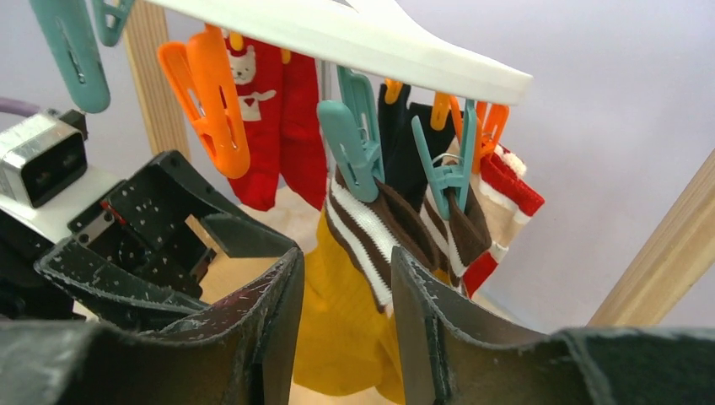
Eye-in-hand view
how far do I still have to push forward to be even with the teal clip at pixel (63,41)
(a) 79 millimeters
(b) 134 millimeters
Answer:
a
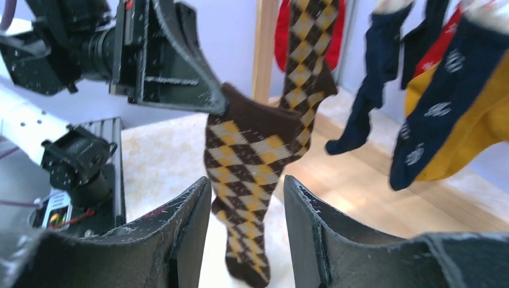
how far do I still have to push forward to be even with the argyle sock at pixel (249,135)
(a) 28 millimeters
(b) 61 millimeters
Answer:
b
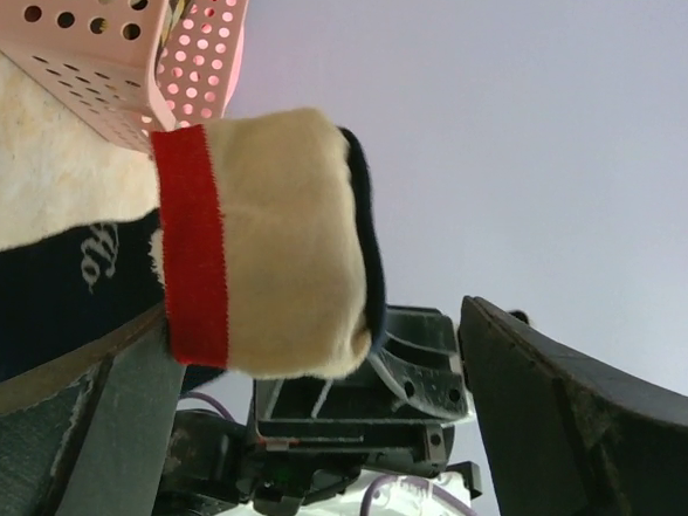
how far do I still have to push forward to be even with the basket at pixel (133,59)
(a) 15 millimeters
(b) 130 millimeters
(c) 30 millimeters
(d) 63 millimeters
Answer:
b
